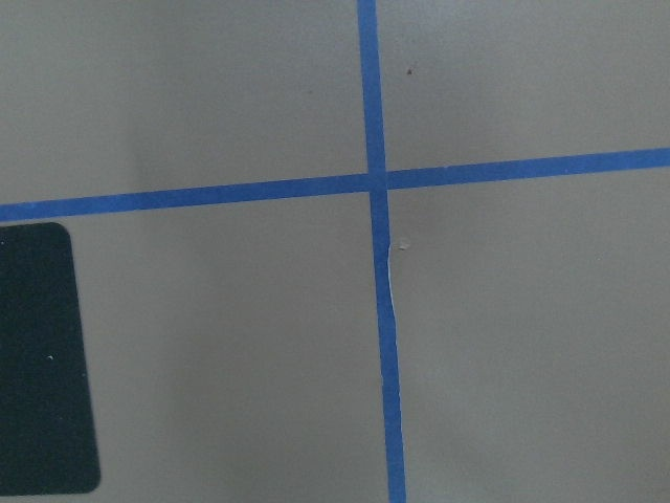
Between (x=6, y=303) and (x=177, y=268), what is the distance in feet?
0.352

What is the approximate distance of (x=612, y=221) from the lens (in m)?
0.265

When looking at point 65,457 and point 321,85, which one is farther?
point 65,457

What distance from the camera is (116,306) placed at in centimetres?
28.6

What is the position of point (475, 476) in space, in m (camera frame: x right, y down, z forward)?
(0.082, 0.133, 0.283)

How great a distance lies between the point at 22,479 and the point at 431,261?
285mm

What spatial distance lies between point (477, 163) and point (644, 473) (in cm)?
20.3

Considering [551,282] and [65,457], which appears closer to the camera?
[551,282]

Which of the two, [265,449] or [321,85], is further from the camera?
[265,449]

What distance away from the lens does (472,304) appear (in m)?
0.274

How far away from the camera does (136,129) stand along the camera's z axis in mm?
275

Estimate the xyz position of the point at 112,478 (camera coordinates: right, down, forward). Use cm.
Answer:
(-13.7, 14.0, 29.6)

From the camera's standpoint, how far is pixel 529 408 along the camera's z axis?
0.277 meters

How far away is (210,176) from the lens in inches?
10.85

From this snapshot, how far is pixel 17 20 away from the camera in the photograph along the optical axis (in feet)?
0.897

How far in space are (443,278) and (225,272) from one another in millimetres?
125

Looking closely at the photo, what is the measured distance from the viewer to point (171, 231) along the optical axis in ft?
0.917

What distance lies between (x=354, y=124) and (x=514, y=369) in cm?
16.6

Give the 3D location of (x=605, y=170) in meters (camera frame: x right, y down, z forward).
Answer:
(0.147, -0.043, 0.263)

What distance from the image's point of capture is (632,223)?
26.5 cm

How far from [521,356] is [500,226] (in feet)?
0.247
